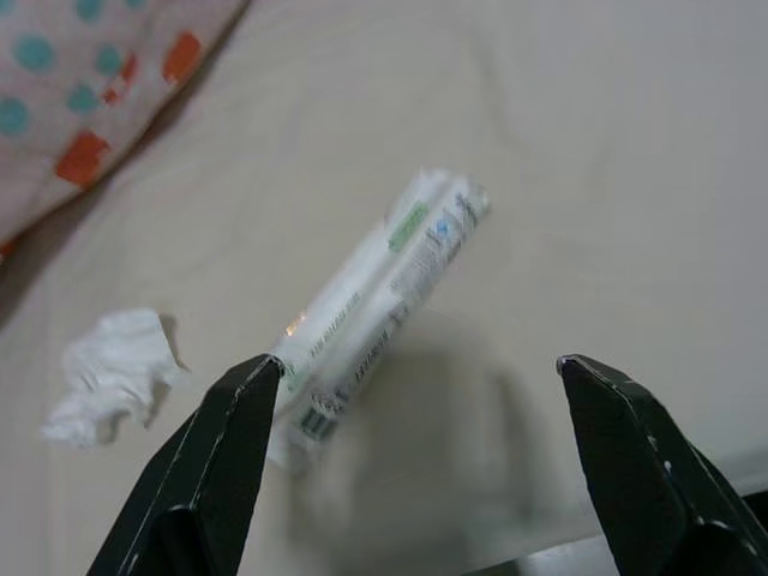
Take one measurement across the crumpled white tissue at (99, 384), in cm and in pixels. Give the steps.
Real size ≈ 5.8 cm
Opposite edges: (54, 407), (171, 348)
Size in pixels = √((171 - 54)² + (407 - 348)²) = 131 px
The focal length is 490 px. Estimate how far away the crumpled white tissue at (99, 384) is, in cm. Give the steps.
Depth = focal length · real size / size in pixels = 490 · 5.8 / 131 = 21.7 cm
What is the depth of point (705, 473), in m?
0.070
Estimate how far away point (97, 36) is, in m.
0.223
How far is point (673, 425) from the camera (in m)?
0.078
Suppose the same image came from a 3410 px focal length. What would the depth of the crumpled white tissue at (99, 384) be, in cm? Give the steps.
Depth = focal length · real size / size in pixels = 3410 · 5.8 / 131 = 151.0 cm
